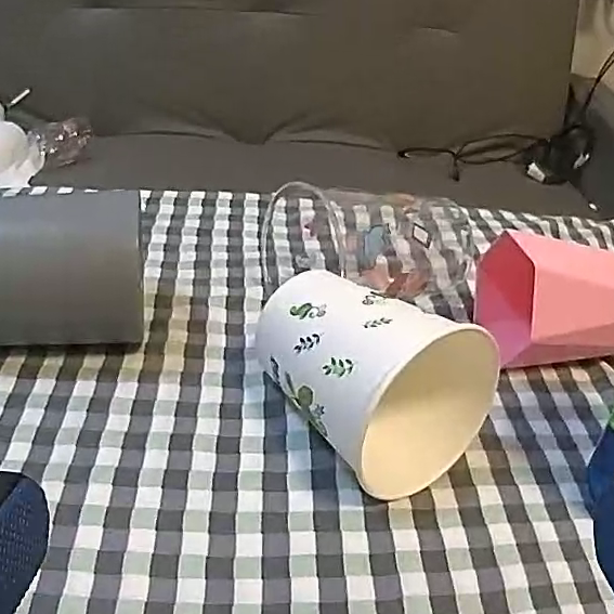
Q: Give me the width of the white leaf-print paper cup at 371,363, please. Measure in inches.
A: 2.4 in
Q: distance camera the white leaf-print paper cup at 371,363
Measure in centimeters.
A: 22.3 cm
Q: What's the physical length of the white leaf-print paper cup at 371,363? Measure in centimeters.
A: 9.7 cm
